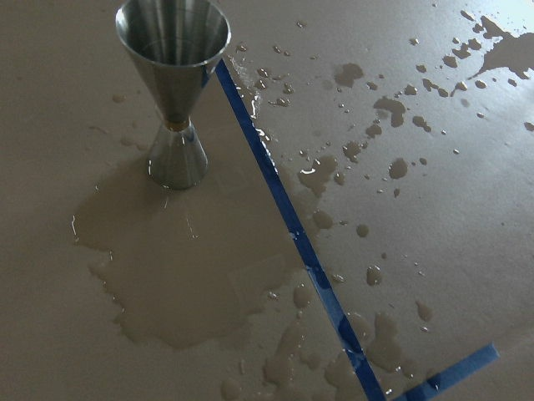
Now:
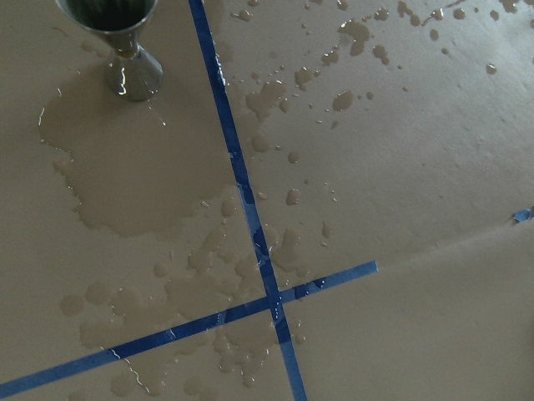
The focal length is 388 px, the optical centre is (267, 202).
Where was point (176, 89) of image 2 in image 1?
[224, 173]
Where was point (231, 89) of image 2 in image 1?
[281, 168]
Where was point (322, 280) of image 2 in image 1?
[436, 378]
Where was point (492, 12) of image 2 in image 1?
[509, 80]
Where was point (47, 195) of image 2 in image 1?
[81, 305]
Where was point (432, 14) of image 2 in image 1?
[457, 86]
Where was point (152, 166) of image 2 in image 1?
[205, 257]
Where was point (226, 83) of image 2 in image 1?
[275, 163]
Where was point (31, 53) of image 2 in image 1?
[68, 152]
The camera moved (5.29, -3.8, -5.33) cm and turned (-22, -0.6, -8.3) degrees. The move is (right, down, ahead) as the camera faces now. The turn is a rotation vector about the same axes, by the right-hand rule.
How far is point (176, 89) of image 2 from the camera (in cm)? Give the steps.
Match in image 1: (224, 173)
Lens distortion: small
With the camera's turn undone = (224, 173) rotated by (22, 0.6, 8.3) degrees = (240, 4)
Shift in y = 4 - 89 = -85 px
Pixels from centre = 4 - 202 = -198 px
Depth = (focal length * move down - pixels from centre * move ahead) / shift = (388 * (-3.8) - (-198) * (-5.33)) / (-85) = (-1474.4 - 1055.34) / (-85) = -2529.74 / (-85) = 29.8 cm
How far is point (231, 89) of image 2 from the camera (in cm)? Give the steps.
Match in image 1: (281, 168)
Lens distortion: small
With the camera's turn undone = (281, 168) rotated by (22, 0.6, 8.3) degrees = (304, 8)
Shift in y = 8 - 89 = -81 px
Pixels from centre = 8 - 202 = -194 px
Depth = (focal length * move down - pixels from centre * move ahead) / shift = (388 * (-3.8) - (-194) * (-5.33)) / (-81) = (-1474.4 - 1034.02) / (-81) = -2508.42 / (-81) = 31.0 cm
